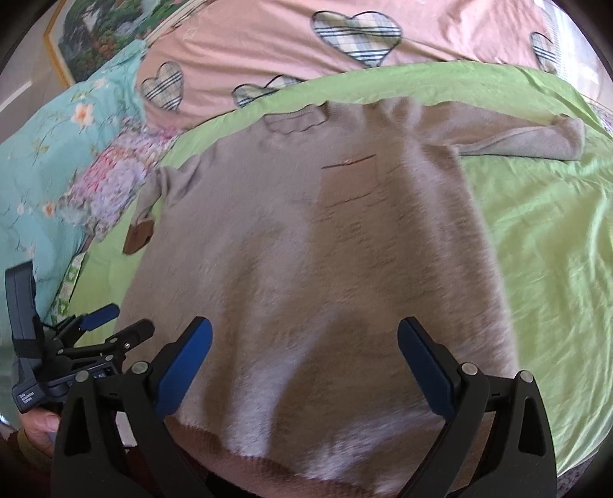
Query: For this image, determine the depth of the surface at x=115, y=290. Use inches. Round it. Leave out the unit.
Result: 12
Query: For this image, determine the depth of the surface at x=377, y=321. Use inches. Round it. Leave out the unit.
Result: 6
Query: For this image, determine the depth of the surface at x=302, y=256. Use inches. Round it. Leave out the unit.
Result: 9
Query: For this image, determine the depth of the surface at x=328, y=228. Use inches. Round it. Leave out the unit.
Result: 9
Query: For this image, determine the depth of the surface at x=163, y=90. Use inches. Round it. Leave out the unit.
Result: 20
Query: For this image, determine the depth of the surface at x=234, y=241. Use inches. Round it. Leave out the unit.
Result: 11
